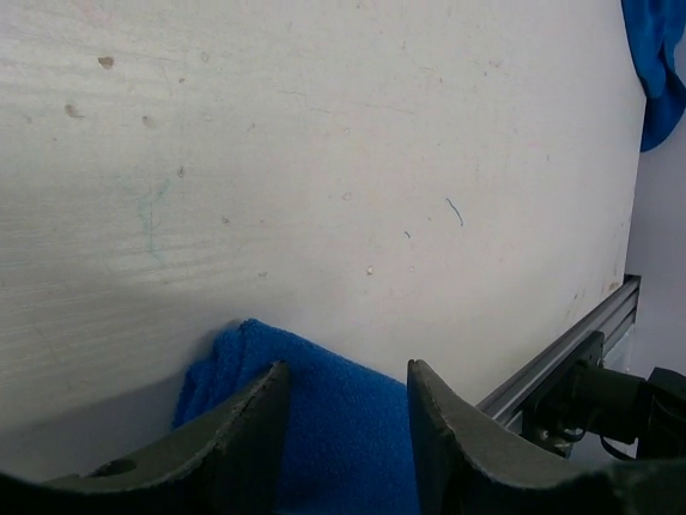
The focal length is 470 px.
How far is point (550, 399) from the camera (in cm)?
40.1
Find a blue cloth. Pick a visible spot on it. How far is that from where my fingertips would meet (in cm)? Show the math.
Where the fingertips would meet: at (348, 368), depth ≈ 14.8 cm
Blue cloth: at (348, 460), depth ≈ 15.5 cm
Forward = object depth − fingertip depth = 15.5 − 14.8 = 0.7 cm
Right of the fingertips ≈ 0.0 cm
Down from the fingertips ≈ 3.2 cm
Total distance = √(forward² + right² + down²) = √(0.7² + 0.0² + 3.2²) = 3.3 cm
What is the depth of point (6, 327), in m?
0.11
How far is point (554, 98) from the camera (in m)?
0.34
